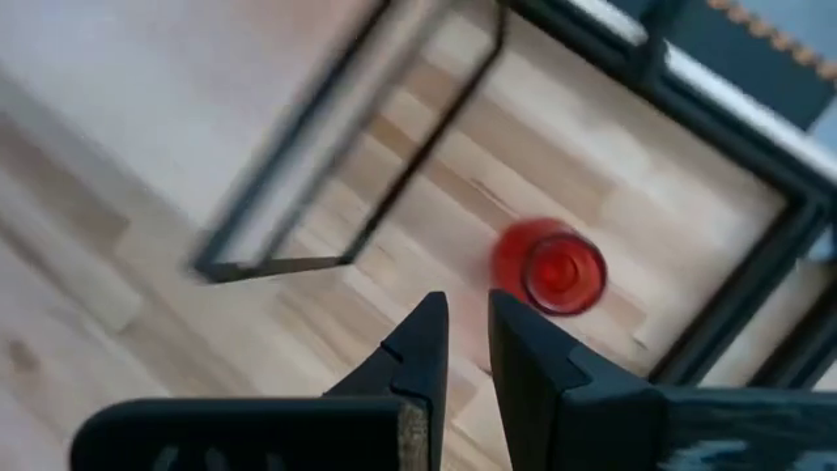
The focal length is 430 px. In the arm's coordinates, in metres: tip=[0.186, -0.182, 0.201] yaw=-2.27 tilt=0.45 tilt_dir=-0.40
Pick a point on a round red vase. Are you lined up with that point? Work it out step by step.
Round red vase: pixel (547, 262)
Going straight down, the gripper lands at: (479, 278)
Gap right in the image ≈ 0.038 m
Gap up in the image ≈ 0.012 m
Image right, in the arm's axes = (cos(yaw), sin(yaw)) = (cos(-2.27), sin(-2.27)) = (-0.644, -0.765)
Image up, in the arm's axes = (-sin(yaw), cos(yaw)) = (0.765, -0.644)
Move = gap right * image right + gap up * image up = 0.038 * (-0.644, -0.765) + 0.012 * (0.765, -0.644) = (-0.015, -0.037) m
New position = tip + move = (0.186, -0.182) + (-0.015, -0.037) = (0.171, -0.219) m
Length of the move = sqrt((-0.015)^2 + (-0.037)^2) = 0.040 m
Lined up (within 0.02 m)? 0.040 >= 0.02, so no
